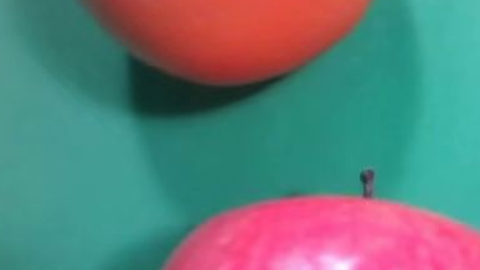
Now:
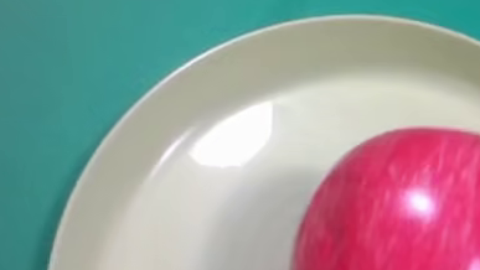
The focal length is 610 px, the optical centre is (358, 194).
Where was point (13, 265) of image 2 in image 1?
out of view
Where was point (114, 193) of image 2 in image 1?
out of view
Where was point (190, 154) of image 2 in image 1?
out of view
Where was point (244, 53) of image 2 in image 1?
out of view
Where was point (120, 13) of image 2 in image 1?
out of view
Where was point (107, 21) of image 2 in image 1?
out of view
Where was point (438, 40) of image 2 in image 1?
out of view
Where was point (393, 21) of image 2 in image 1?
out of view
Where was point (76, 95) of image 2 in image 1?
out of view
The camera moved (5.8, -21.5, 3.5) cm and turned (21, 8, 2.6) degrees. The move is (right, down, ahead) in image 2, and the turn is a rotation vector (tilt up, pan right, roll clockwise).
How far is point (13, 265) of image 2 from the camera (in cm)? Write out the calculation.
Match in image 1: out of view, so can't triangulate
Estimated depth ≈ 20.8 cm
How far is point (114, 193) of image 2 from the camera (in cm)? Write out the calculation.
Match in image 1: out of view, so can't triangulate
Estimated depth ≈ 20.3 cm
